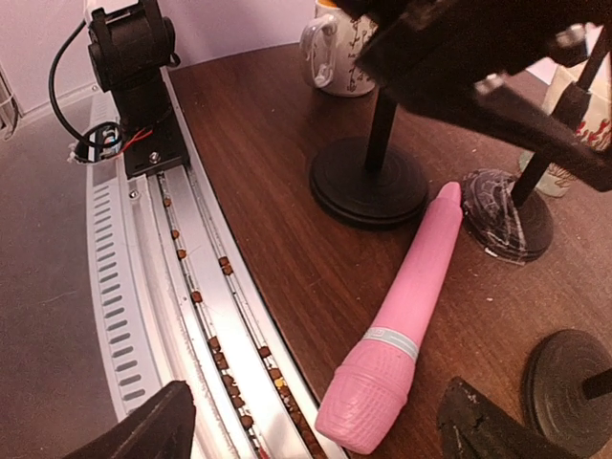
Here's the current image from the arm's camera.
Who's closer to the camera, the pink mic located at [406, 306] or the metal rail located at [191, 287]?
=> The pink mic is closest.
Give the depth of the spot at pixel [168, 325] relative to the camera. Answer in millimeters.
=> That's 209 millimeters.
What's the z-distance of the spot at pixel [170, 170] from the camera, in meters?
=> That's 0.305 meters.
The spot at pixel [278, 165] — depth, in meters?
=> 0.313 meters from the camera.
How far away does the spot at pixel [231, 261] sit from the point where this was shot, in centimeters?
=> 24.5 centimeters or so.
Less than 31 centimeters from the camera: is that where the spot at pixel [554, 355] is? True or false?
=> True.
